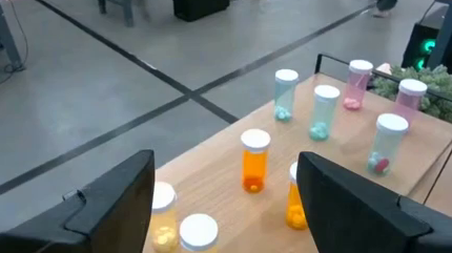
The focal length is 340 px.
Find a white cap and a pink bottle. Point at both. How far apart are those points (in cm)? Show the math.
White cap: at (198, 230), depth ~ 22.8 cm
Pink bottle: at (360, 65), depth ~ 41.8 cm
Offset in the image plane ~ 23.9 cm
Depth offset = 41.8 - 22.8 = 19.0 cm
Total distance = sqrt(offset in the image plane**2 + depth offset**2) = sqrt(23.9**2 + 19.0**2) = 30.5 cm
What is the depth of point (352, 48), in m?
2.75
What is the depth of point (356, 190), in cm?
7.8
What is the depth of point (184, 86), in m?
2.40
